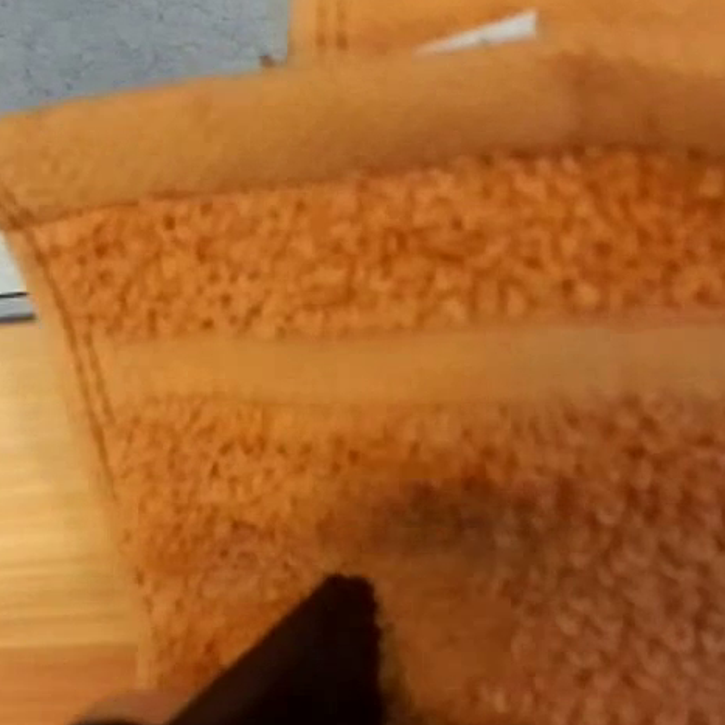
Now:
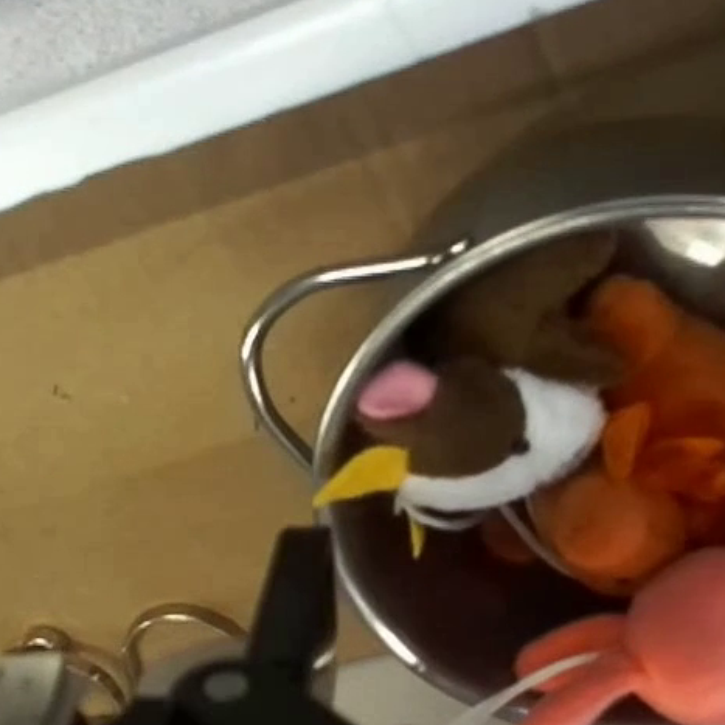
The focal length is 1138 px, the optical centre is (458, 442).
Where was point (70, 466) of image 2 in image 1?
out of view
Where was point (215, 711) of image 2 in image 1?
on the gripper
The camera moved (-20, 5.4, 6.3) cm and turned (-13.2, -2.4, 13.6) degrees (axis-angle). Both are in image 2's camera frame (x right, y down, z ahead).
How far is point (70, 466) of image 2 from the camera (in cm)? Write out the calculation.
In image 1: out of view, so can't triangulate
Estimated depth: about 27.1 cm
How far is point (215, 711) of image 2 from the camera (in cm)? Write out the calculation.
In image 1: it moves with the camera, so can't triangulate
Estimated depth: about 10.8 cm
